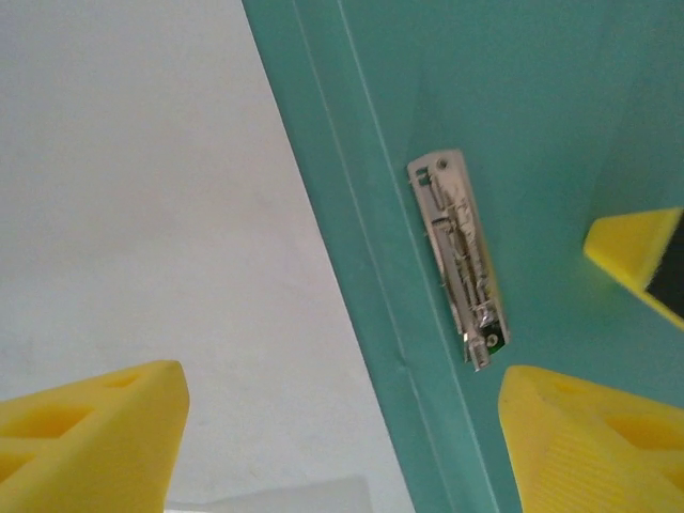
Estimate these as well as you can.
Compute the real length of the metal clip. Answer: 10.0 centimetres
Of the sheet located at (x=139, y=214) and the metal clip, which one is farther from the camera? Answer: the metal clip
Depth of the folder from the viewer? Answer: 21.4 centimetres
